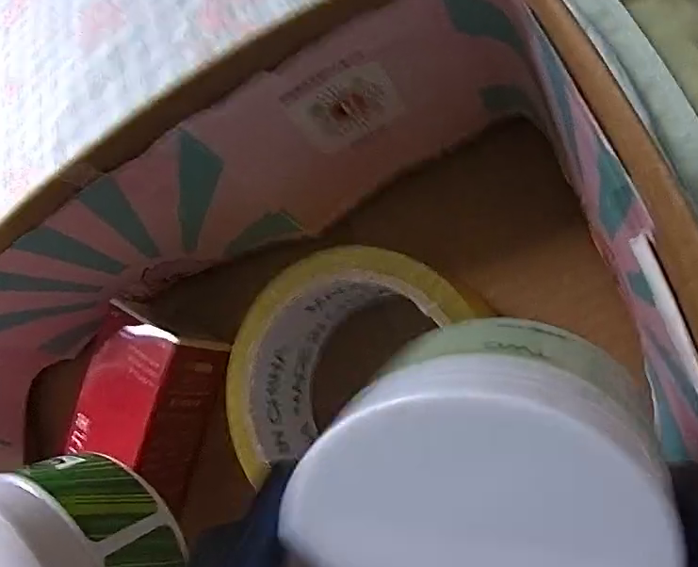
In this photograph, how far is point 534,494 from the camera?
71mm

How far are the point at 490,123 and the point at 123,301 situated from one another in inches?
6.19

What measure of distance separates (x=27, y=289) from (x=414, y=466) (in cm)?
19.2

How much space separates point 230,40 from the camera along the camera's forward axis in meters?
0.277

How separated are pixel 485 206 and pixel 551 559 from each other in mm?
148

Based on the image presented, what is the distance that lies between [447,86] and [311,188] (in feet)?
0.190

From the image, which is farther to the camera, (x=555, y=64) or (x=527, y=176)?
(x=527, y=176)

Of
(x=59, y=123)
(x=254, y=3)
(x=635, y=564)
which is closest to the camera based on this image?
(x=635, y=564)

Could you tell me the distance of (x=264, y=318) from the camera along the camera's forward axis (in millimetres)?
190

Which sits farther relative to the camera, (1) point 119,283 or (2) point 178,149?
(1) point 119,283

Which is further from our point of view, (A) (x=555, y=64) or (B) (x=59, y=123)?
(B) (x=59, y=123)

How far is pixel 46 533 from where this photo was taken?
4.79 inches

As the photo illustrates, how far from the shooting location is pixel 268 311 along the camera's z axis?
190 millimetres

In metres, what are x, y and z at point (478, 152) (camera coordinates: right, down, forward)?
(0.046, -0.049, 0.206)

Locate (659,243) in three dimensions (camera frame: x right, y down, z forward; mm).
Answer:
(61, -9, 103)

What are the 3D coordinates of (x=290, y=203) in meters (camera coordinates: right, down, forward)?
(-0.021, -0.028, 0.202)

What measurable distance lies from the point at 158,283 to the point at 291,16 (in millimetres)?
139

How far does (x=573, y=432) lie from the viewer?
0.068 m

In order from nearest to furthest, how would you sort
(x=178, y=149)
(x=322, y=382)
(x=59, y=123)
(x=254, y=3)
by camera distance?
(x=178, y=149) → (x=322, y=382) → (x=254, y=3) → (x=59, y=123)

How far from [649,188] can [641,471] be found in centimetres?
5.8

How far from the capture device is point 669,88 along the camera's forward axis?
187mm

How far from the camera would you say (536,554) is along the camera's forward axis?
0.072 m

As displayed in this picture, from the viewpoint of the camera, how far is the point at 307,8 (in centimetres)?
13.3
